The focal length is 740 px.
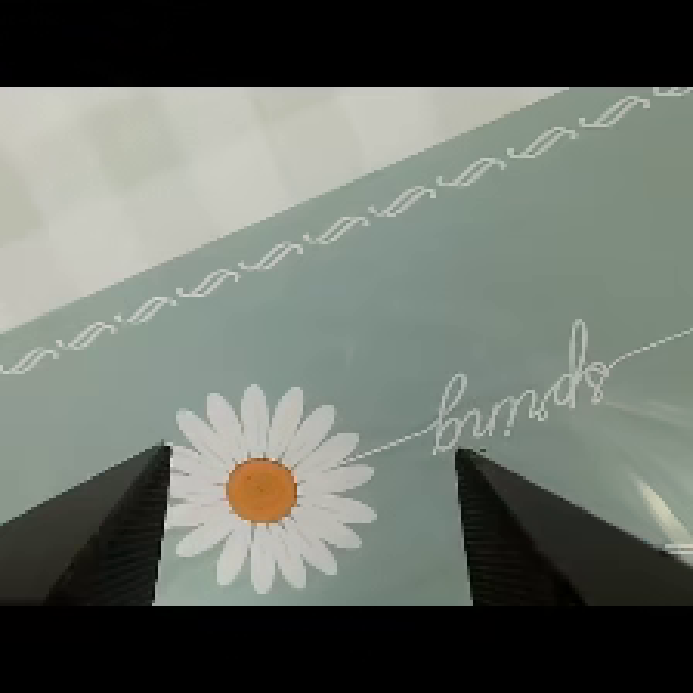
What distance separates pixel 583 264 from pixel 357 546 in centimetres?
18.5

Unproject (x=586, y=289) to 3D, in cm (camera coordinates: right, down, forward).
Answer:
(12.8, -3.4, 36.1)

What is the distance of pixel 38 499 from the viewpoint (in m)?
0.399

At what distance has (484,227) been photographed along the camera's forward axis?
355 millimetres

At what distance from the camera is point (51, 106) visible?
34.5 cm

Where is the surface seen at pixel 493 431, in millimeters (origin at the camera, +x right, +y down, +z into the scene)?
(87, 37, 380)

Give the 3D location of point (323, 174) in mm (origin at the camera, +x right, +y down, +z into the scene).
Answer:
(0, -86, 350)

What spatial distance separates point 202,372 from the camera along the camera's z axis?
14.80 inches

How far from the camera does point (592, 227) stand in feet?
1.159

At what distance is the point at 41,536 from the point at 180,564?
33.5 cm

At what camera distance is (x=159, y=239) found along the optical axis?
14.17 inches

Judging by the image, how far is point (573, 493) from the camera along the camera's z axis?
388mm

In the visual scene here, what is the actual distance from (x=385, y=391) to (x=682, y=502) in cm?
16.7

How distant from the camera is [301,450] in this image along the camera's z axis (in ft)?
1.261

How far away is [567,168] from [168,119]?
0.614 feet

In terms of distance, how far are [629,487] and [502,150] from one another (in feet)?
0.607

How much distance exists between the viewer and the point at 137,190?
0.354 meters

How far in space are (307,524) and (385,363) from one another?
9.7 centimetres
